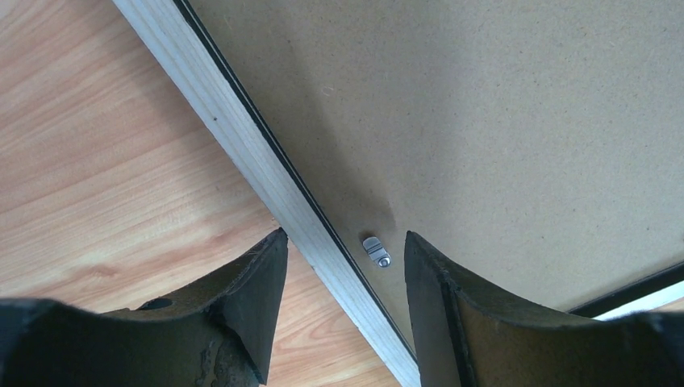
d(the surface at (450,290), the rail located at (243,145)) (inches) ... 3.3
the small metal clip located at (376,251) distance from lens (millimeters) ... 168
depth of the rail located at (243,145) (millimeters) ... 123
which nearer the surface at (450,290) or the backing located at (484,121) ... surface at (450,290)
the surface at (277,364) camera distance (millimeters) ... 214
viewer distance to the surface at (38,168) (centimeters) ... 13.6
